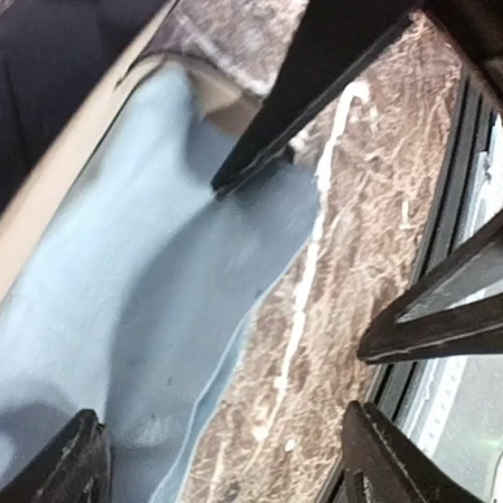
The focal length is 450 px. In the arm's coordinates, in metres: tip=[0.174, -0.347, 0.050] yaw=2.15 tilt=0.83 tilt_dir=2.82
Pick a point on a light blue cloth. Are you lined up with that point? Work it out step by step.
Light blue cloth: at (121, 319)
Where the gripper would land, going straight down: (188, 409)
Gap right in the image ≈ -0.010 m
Gap up in the image ≈ 0.023 m
Image right, in the arm's axes = (cos(yaw), sin(yaw)) = (cos(2.15), sin(2.15)) = (-0.547, 0.837)
Image up, in the arm's axes = (-sin(yaw), cos(yaw)) = (-0.837, -0.547)
Move = gap right × image right + gap up × image up = -0.010 × (-0.547, 0.837) + 0.023 × (-0.837, -0.547) = (-0.014, -0.021) m
New position = tip + move = (0.174, -0.347) + (-0.014, -0.021) = (0.160, -0.368) m
Length of the move = √((-0.014)² + (-0.021)²) = 0.025 m
Lined up (within 0.02 m)? 0.025 ≥ 0.02, so no
